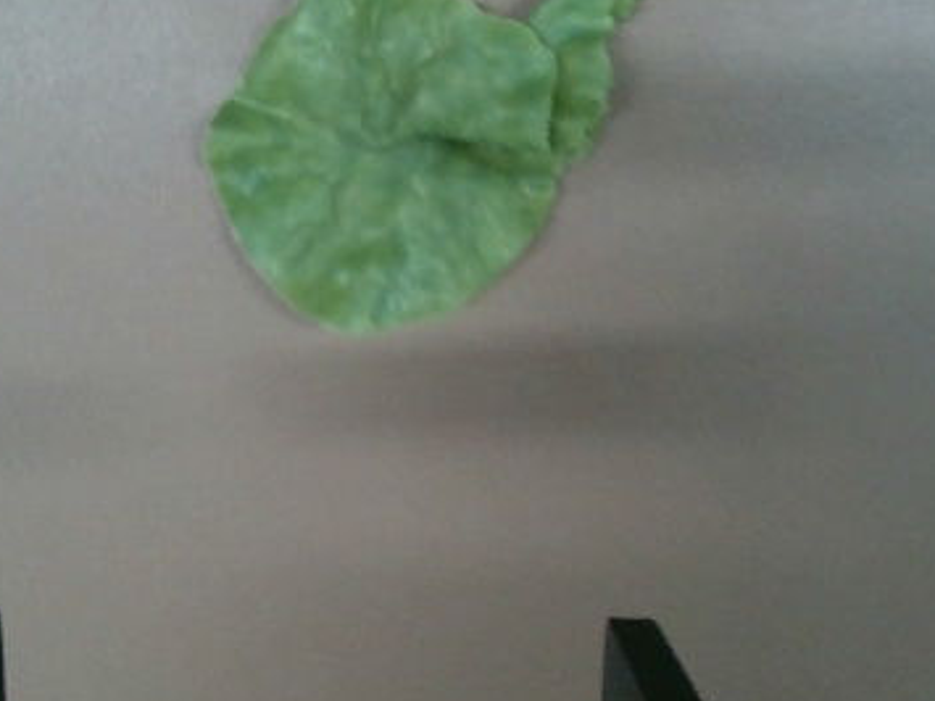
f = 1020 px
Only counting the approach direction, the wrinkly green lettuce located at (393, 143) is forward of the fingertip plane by 0.16 meters.
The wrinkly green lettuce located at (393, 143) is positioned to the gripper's right.
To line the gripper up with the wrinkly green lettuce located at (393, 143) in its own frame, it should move 0.02 meters right and 0.09 meters up.
